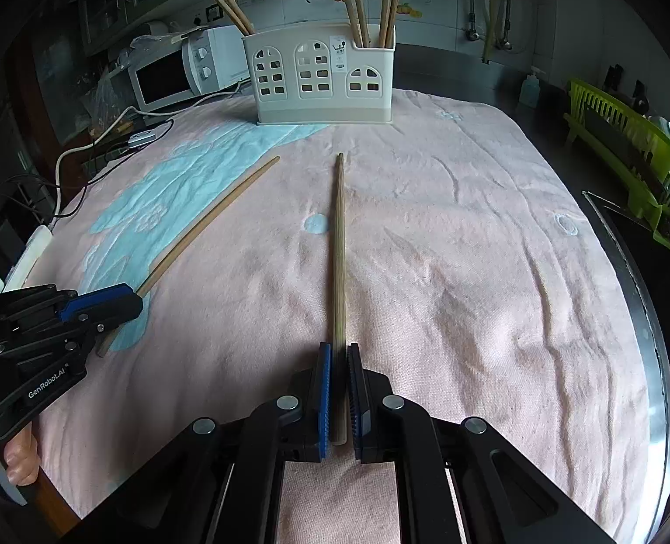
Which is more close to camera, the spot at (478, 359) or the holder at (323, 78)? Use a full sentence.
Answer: Between the spot at (478, 359) and the holder at (323, 78), the one more in the foreground is the spot at (478, 359).
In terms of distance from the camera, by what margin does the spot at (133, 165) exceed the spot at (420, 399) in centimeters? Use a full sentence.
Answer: Relative to the spot at (420, 399), the spot at (133, 165) is further back by 21.9 centimetres.
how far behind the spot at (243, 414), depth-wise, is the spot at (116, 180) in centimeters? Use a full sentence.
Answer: The distance from the camera to the spot at (116, 180) minus the distance to the spot at (243, 414) comes out to 19.3 centimetres.
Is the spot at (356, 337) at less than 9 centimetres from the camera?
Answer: no
